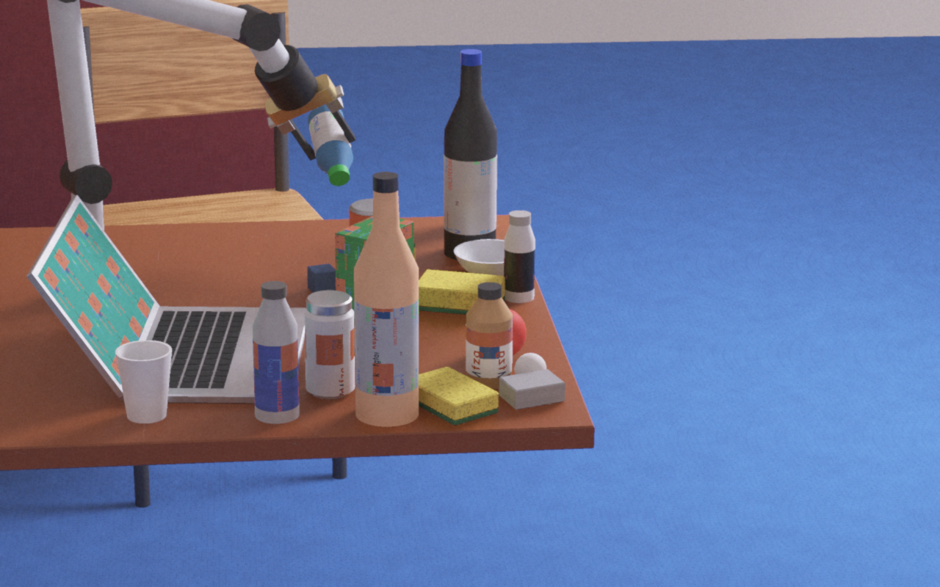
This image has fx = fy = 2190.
From the lens, the spot at 199,309 is about 9.6 ft away.
The camera sees the cube at 321,277 at a depth of 9.9 ft.
Of the spot at 814,209 and the block at 532,389, the one with the larger depth is the spot at 814,209.
Comparing the spot at 840,470 with the sponge at 452,290, the object at greater depth is the spot at 840,470.
